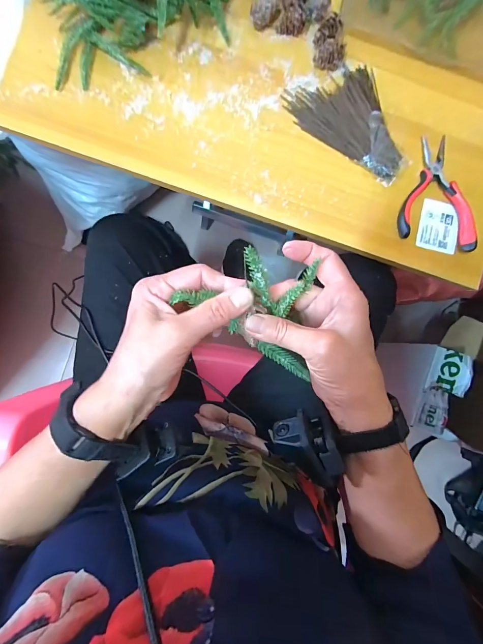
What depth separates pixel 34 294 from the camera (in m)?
0.819

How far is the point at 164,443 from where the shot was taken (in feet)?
0.835

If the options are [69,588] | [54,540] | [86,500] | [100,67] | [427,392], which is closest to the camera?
[69,588]

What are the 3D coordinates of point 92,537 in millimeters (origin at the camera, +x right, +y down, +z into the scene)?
(-110, 160, 223)

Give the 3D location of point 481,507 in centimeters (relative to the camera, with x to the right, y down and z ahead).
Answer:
(67.8, 52.5, 84.9)

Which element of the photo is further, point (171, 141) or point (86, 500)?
point (171, 141)

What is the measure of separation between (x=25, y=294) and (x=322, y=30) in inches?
33.36

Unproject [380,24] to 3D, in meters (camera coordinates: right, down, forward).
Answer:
(0.167, -0.359, 0.363)

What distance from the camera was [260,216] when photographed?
34.8cm

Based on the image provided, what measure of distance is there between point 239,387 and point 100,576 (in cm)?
31.8

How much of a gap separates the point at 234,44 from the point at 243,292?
333 mm

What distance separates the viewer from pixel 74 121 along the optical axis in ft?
1.094

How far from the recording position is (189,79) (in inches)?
13.64

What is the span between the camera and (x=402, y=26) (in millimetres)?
358

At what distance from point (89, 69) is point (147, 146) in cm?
10.7

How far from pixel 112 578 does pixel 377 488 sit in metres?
0.203

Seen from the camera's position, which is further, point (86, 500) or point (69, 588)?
point (86, 500)

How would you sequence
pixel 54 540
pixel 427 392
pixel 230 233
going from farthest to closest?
pixel 230 233, pixel 427 392, pixel 54 540

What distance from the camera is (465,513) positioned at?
857 millimetres

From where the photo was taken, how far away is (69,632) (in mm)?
159

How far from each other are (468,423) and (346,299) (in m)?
0.661

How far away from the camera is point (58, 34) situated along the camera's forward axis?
33.6 centimetres
